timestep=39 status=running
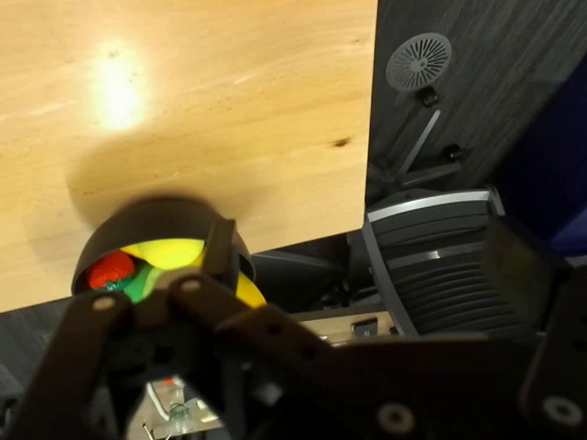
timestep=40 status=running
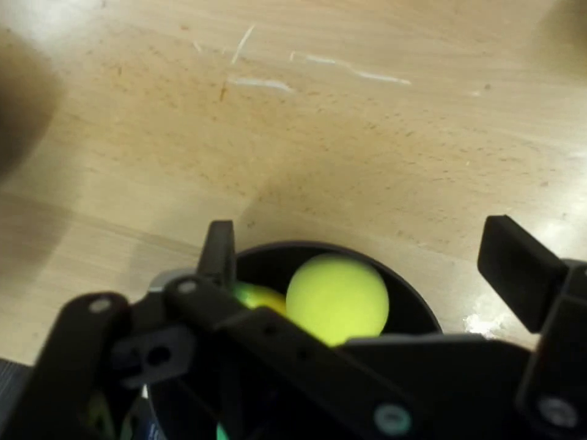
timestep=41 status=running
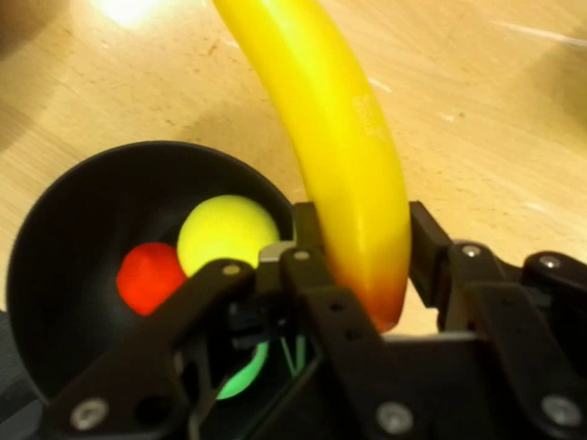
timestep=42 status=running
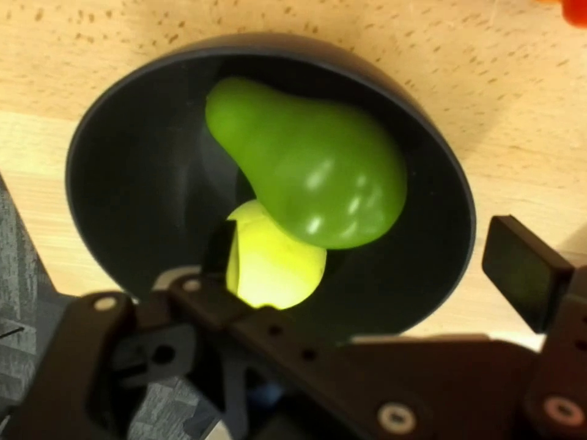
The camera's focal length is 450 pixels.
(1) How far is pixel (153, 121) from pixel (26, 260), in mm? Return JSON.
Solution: {"answer_mm": 1673}
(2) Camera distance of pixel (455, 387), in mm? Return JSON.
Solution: {"answer_mm": 84}
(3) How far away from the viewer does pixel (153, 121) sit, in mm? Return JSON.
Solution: {"answer_mm": 205}
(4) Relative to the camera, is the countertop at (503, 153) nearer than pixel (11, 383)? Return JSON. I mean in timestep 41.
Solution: {"answer": true}
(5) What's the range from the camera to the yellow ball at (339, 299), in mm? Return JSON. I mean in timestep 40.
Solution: {"answer_mm": 254}
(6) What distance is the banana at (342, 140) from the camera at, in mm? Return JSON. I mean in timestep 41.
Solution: {"answer_mm": 144}
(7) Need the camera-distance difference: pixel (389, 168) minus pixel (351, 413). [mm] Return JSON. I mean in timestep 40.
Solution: {"answer_mm": 220}
